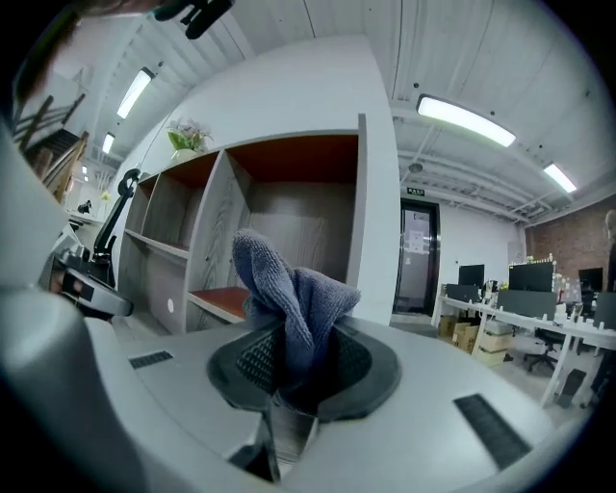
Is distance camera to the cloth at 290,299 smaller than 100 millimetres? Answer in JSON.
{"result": true}
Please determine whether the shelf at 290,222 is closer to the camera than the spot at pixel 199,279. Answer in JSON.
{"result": false}
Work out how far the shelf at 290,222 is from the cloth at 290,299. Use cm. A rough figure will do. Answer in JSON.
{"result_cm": 25}
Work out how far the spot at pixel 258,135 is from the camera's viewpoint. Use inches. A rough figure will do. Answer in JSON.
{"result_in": 15}
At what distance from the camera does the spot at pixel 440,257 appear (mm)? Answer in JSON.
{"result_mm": 2214}
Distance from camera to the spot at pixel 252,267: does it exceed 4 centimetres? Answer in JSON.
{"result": true}
